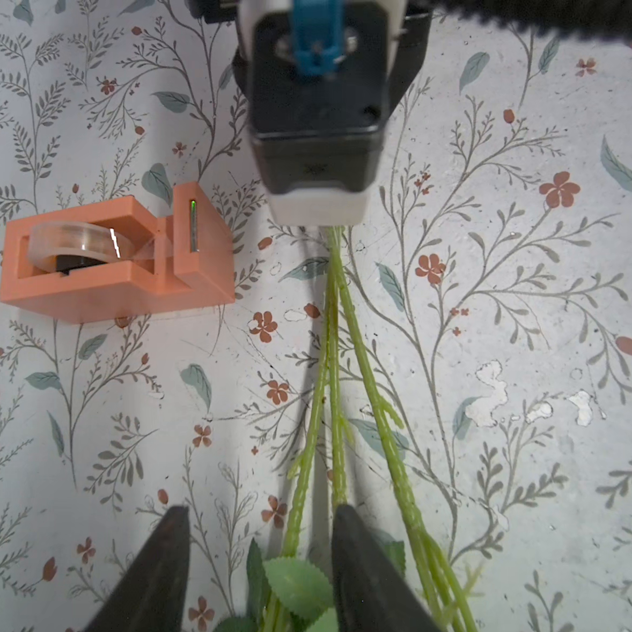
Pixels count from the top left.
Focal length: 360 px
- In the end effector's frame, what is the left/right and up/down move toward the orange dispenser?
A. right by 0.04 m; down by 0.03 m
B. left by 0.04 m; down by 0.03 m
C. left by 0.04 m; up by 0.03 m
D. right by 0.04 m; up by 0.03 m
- C
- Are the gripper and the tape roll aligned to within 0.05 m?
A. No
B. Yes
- A
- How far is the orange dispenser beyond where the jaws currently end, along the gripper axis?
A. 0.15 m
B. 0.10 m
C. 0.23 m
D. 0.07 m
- B
